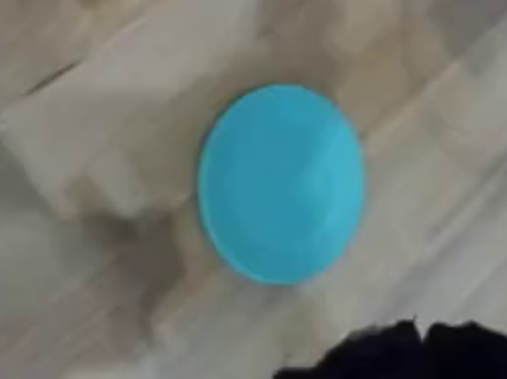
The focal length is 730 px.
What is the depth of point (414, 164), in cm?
48.6
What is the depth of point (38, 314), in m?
0.367
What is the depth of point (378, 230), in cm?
47.7
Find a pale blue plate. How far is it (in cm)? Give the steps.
Position in the image: (282, 160)
Edge pixels: (281, 86), (281, 284)
Size in the image = 284 - 86 = 198 px
Real size ≈ 11.5 cm
Distance from the camera = focal length × real size / size in the image = 730 × 11.5 / 198 = 42.4 cm
